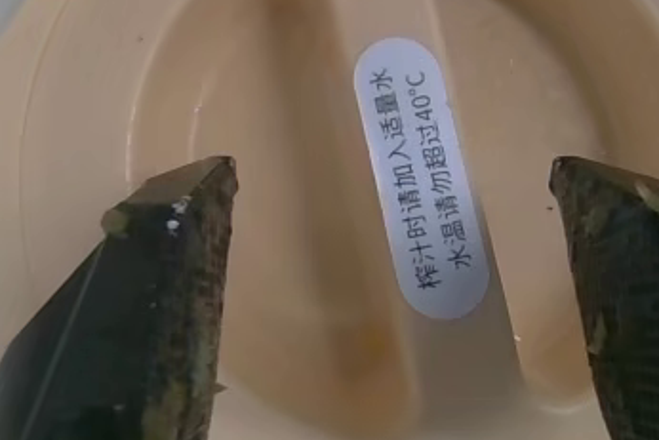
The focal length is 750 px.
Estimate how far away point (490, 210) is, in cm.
12.0
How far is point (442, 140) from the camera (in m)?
0.104
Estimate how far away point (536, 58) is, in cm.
12.4
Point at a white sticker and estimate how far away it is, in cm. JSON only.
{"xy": [435, 239], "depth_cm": 10.0}
